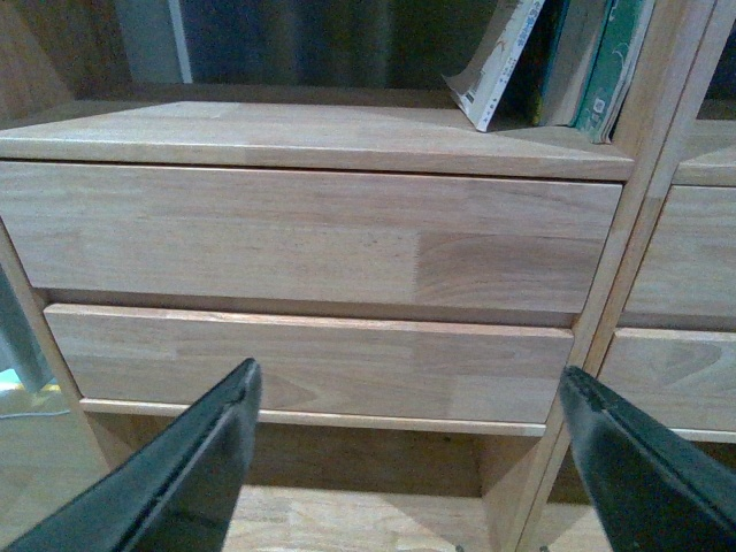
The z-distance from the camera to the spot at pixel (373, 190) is 39 centimetres.
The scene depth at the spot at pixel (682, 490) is 7 centimetres.
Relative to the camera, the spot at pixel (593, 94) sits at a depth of 41 centimetres.
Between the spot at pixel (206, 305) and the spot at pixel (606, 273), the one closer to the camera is the spot at pixel (606, 273).
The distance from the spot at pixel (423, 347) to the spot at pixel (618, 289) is 19 centimetres.
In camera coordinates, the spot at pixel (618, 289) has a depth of 43 centimetres.
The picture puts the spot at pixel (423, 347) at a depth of 48 centimetres.
